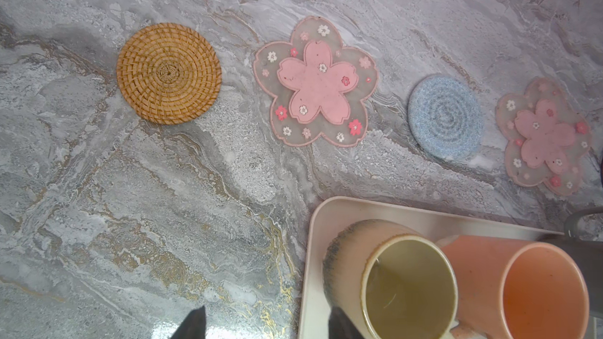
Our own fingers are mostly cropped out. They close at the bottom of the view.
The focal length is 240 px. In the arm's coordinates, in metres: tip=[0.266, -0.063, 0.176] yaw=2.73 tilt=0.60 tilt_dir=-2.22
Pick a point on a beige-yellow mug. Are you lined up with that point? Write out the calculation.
Beige-yellow mug: at (388, 272)
Going straight down, the gripper lands at: (240, 253)
Offset right in the picture ≈ 0.152 m
Offset up in the picture ≈ -0.019 m
Picture right, in the arm's axes = (cos(yaw), sin(yaw)) = (cos(2.73), sin(2.73)) = (-0.916, 0.400)
Picture up, in the arm's axes = (-sin(yaw), cos(yaw)) = (-0.400, -0.916)
Move = offset right × picture right + offset up × picture up = 0.152 × (-0.916, 0.400) + (-0.019) × (-0.400, -0.916) = (-0.132, 0.078) m
Goal = tip + move = (0.266, -0.063) + (-0.132, 0.078) = (0.134, 0.015) m
Length of the move = √((-0.132)² + 0.078²) = 0.153 m
Lined up (within 0.02 m)? 0.153 ≥ 0.02, so no
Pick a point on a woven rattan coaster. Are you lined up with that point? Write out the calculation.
Woven rattan coaster: at (168, 64)
Going straight down, the gripper lands at: (240, 253)
Offset right in the picture ≈ -0.080 m
Offset up in the picture ≈ 0.190 m
Picture right, in the arm's axes = (cos(yaw), sin(yaw)) = (cos(2.73), sin(2.73)) = (-0.916, 0.400)
Picture up, in the arm's axes = (-sin(yaw), cos(yaw)) = (-0.400, -0.916)
Move = offset right × picture right + offset up × picture up = -0.080 × (-0.916, 0.400) + 0.190 × (-0.400, -0.916) = (-0.003, -0.206) m
Goal = tip + move = (0.266, -0.063) + (-0.003, -0.206) = (0.263, -0.269) m
Length of the move = √((-0.003)² + (-0.206)²) = 0.206 m
Lined up (within 0.02 m)? 0.206 ≥ 0.02, so no
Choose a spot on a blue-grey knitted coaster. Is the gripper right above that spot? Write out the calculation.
Blue-grey knitted coaster: at (445, 114)
Going straight down, the gripper lands at: (240, 253)
Offset right in the picture ≈ 0.258 m
Offset up in the picture ≈ 0.154 m
Picture right, in the arm's axes = (cos(yaw), sin(yaw)) = (cos(2.73), sin(2.73)) = (-0.916, 0.400)
Picture up, in the arm's axes = (-sin(yaw), cos(yaw)) = (-0.400, -0.916)
Move = offset right × picture right + offset up × picture up = 0.258 × (-0.916, 0.400) + 0.154 × (-0.400, -0.916) = (-0.298, -0.038) m
Goal = tip + move = (0.266, -0.063) + (-0.298, -0.038) = (-0.032, -0.101) m
Length of the move = √((-0.298)² + (-0.038)²) = 0.300 m
Lined up (within 0.02 m)? 0.300 ≥ 0.02, so no
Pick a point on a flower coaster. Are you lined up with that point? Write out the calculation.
Flower coaster: at (318, 77)
Going straight down, the gripper lands at: (240, 253)
Offset right in the picture ≈ 0.092 m
Offset up in the picture ≈ 0.191 m
Picture right, in the arm's axes = (cos(yaw), sin(yaw)) = (cos(2.73), sin(2.73)) = (-0.916, 0.400)
Picture up, in the arm's axes = (-sin(yaw), cos(yaw)) = (-0.400, -0.916)
Move = offset right × picture right + offset up × picture up = 0.092 × (-0.916, 0.400) + 0.191 × (-0.400, -0.916) = (-0.161, -0.138) m
Goal = tip + move = (0.266, -0.063) + (-0.161, -0.138) = (0.105, -0.201) m
Length of the move = √((-0.161)² + (-0.138)²) = 0.212 m
Lined up (within 0.02 m)? 0.212 ≥ 0.02, so no
